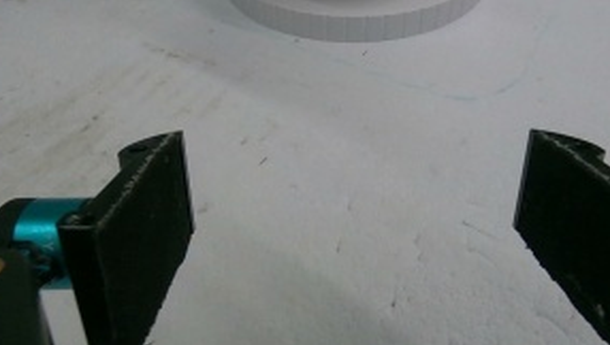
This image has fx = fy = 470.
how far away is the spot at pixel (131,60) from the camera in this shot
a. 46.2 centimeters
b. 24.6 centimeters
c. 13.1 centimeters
b
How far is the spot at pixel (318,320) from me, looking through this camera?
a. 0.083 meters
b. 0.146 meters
b
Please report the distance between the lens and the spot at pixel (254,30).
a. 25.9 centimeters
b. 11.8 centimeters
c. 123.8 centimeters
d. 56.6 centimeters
a
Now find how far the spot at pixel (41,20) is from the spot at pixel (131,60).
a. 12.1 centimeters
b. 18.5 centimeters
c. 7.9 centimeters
c
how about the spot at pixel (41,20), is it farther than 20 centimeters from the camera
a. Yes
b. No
a
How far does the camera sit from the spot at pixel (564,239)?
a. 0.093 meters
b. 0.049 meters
a
